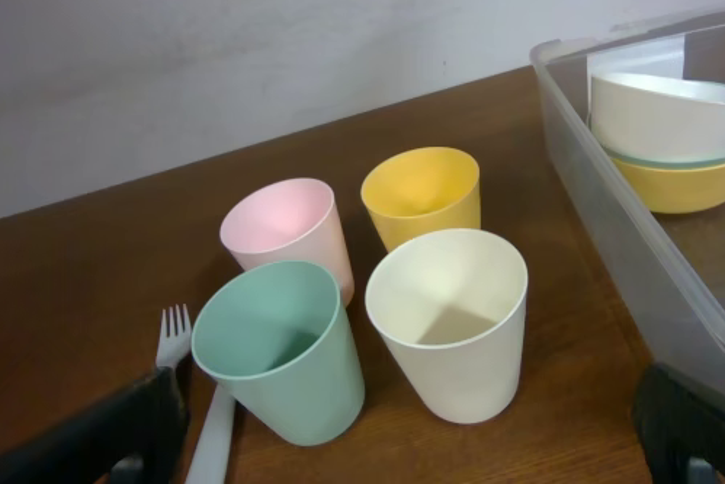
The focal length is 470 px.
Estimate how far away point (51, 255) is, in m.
0.503
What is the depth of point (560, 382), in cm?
26.2
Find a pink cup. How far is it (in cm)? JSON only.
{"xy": [282, 227], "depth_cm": 34.1}
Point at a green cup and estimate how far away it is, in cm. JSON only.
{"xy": [275, 351], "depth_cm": 29.0}
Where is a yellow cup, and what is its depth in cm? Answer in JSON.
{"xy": [420, 188], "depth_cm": 33.6}
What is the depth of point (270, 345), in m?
0.285
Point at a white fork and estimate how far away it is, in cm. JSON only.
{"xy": [175, 317], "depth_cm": 37.5}
